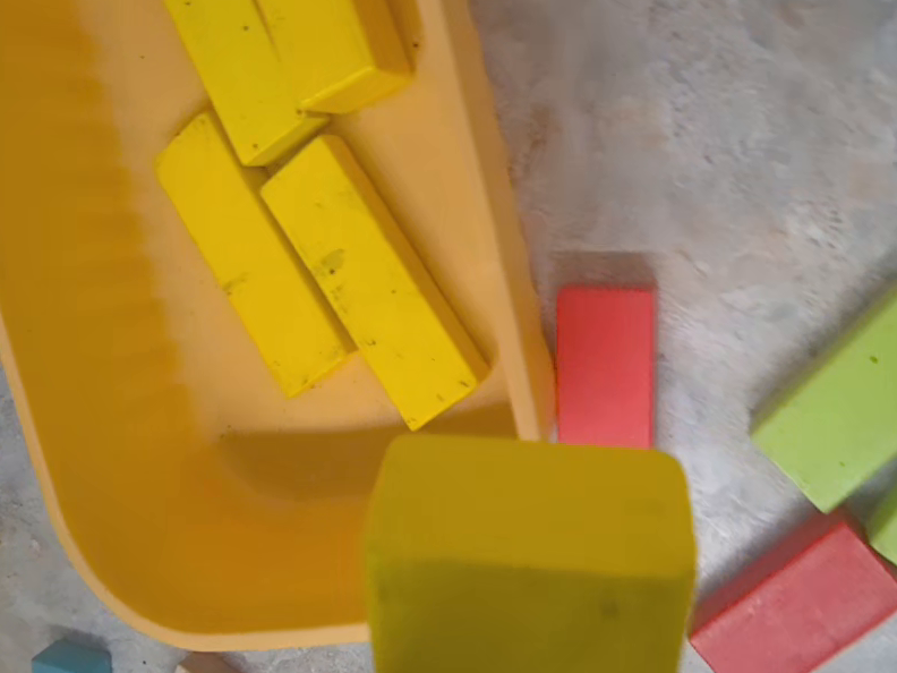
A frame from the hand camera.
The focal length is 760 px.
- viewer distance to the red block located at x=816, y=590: 223 mm.
